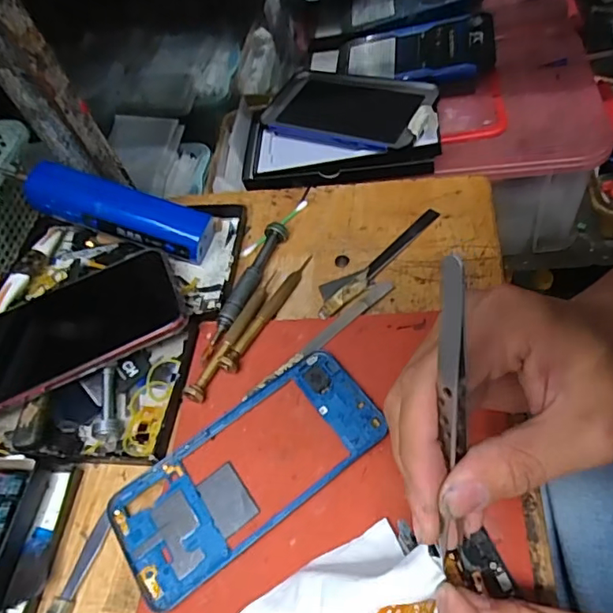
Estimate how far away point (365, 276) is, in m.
0.388
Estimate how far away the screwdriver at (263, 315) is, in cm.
37.2
